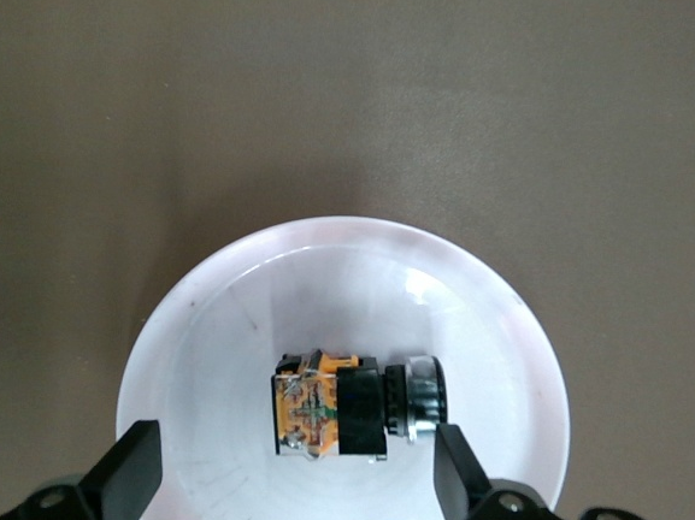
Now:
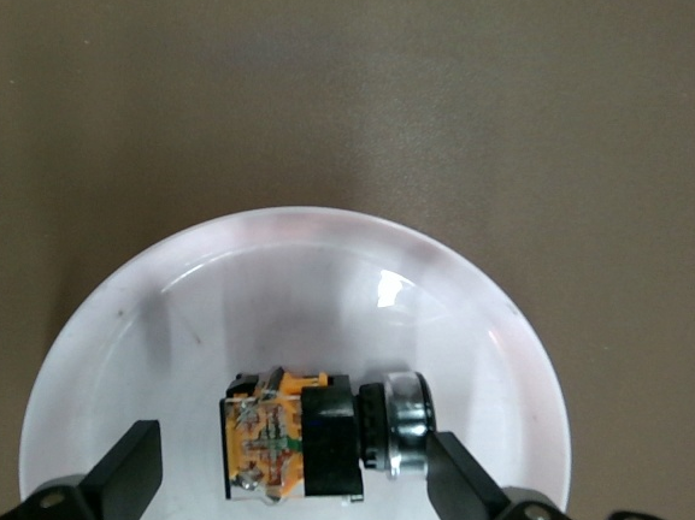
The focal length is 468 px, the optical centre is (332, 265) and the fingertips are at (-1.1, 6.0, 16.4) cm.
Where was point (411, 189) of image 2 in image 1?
[432, 199]
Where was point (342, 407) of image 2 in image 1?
[370, 384]
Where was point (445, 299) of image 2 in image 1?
[460, 292]
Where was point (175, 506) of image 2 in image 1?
[235, 464]
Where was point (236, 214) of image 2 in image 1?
[285, 224]
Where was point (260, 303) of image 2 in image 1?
[305, 296]
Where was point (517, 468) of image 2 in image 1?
[524, 438]
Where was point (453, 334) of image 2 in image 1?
[467, 322]
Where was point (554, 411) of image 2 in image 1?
[556, 389]
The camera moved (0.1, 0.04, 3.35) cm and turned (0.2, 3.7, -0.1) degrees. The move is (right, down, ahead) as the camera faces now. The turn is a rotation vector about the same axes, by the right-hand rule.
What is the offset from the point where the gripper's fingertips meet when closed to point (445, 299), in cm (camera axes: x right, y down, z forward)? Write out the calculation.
Same point in image 1: (460, 292)
Lens distortion: small
Corrected for the turn = (460, 292) rotated by (-0.2, -3.7, 0.1) degrees = (428, 293)
Shift in x = 428 − 445 = -17 px
Pixels from centre = 428 − 332 = 96 px
Depth = (focal length × move right − pixels from centre × move ahead) / shift = (468 × 0.1 − 96 × 3.35) / (-17) = (46.8 − 321.6) / (-17) = -274.8 / (-17) = 16.2 cm
Right of the camera = (x − centre x) × depth / focal length = (445 − 332) × 16.2 / 468 = 3.9 cm
Down from the camera = (y − centre y) × depth / focal length = (299 − 265) × 16.2 / 468 = 1.2 cm
Offset = (right, down, depth) − fingertips = (3.9, 1.2, 16.2) − (-1.1, 6.0, 16.4) = (5.0, -4.8, -0.2) cm
Would closing now pinch that exact spot? no
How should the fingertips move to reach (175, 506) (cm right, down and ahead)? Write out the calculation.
Same point in image 1: (235, 464)
Lens distortion: small
Corrected for the turn = (235, 464) rotated by (-0.2, -3.7, 0.1) degrees = (202, 469)
Shift in y = 469 − 506 = -37 px
Pixels from centre = 469 − 265 = 204 px
Depth = (focal length × move down − pixels from centre × move ahead) / shift = (468 × 0.04 − 204 × 3.35) / (-37) = (18.72 − 683.4) / (-37) = -664.68 / (-37) = 18.0 cm
Right of the camera = (x − centre x) × depth / focal length = (175 − 332) × 18.0 / 468 = -6.0 cm
Down from the camera = (y − centre y) × depth / focal length = (506 − 265) × 18.0 / 468 = 9.3 cm
Offset = (right, down, depth) − fingertips = (-6.0, 9.3, 18.0) − (-1.1, 6.0, 16.4) = (-4.9, 3.3, 1.6) cm
Would closing now pinch that exact spot? no
